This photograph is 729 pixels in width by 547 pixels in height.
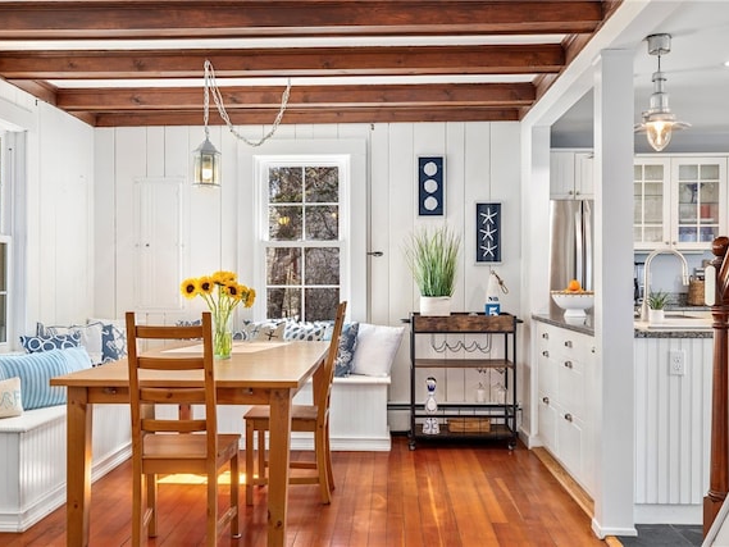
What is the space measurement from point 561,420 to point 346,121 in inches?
111

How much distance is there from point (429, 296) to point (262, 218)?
154 centimetres

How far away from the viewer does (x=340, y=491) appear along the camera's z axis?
3.93 m

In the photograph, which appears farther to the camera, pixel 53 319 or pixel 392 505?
pixel 53 319

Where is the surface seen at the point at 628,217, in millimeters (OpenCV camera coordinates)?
(1313, -280, 3351)

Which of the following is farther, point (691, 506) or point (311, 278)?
point (311, 278)

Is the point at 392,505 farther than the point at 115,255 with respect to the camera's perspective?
No

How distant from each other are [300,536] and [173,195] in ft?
10.7

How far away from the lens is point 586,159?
559cm

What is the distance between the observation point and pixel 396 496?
3.84 meters

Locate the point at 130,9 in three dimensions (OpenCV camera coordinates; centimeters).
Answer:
(-118, -133, 336)

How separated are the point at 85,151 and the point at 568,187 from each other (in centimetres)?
396

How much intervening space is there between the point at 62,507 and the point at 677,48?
428 cm

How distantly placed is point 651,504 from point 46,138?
14.8ft

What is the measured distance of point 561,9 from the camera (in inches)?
131

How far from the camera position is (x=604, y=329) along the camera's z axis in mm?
3330

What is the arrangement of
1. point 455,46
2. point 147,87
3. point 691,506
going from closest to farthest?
1. point 691,506
2. point 455,46
3. point 147,87

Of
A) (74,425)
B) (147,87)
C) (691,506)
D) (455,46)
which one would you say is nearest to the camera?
(74,425)

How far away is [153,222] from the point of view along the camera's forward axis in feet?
18.1

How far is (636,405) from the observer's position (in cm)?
340

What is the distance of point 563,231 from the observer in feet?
17.2

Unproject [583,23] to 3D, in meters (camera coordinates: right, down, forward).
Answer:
(1.09, -1.24, 3.35)

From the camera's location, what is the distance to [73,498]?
2902mm
